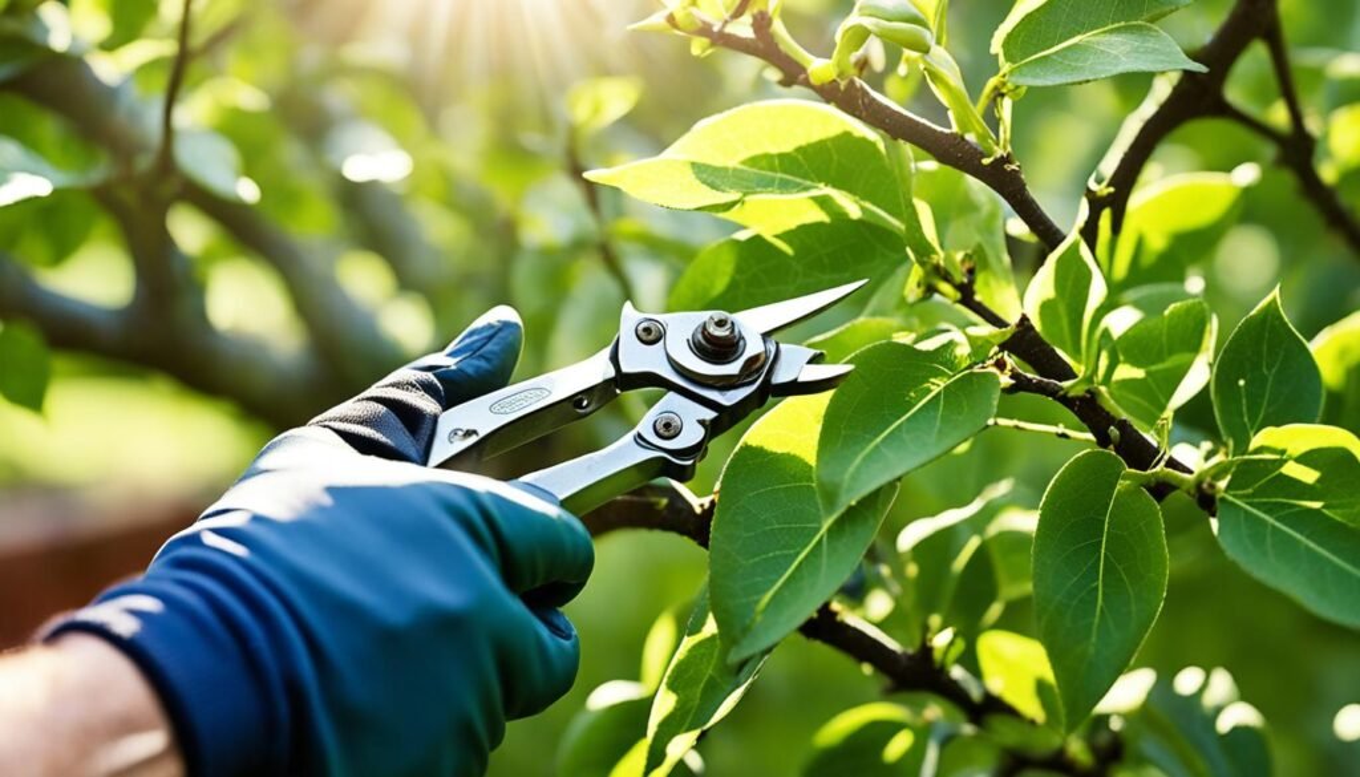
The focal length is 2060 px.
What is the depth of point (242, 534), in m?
0.51
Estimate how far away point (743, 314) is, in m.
0.54
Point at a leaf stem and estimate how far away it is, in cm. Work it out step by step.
Position in the image: (1041, 429)
Edge pixels: (988, 421), (1095, 437)
Size in the image = sqrt((1095 - 988)^2 + (437 - 421)^2) = 108 px
Physical size: about 2.5 cm
Depth = focal length * physical size / size in the image = 2060 * 2.5 / 108 = 47.7 cm
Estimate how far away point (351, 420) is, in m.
0.55
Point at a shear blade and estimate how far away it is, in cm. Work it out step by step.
Position in the image: (794, 308)
Edge pixels: (743, 323), (867, 282)
Size in the image = sqrt((867 - 743)^2 + (323 - 282)^2) = 131 px
Physical size: about 3.4 cm
Depth = focal length * physical size / size in the image = 2060 * 3.4 / 131 = 53.5 cm
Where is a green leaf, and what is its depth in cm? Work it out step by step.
Position in the image: (774, 170)
Edge pixels: (586, 173), (905, 173)
Size in the image = 905 - 586 = 319 px
Physical size: about 7.4 cm
Depth = focal length * physical size / size in the image = 2060 * 7.4 / 319 = 47.8 cm
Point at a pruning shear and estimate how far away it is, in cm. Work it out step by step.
Position in the image: (674, 424)
Edge pixels: (429, 464), (861, 284)
Size in the image = sqrt((861 - 429)^2 + (464 - 284)^2) = 468 px
Physical size: about 12.2 cm
Depth = focal length * physical size / size in the image = 2060 * 12.2 / 468 = 53.7 cm
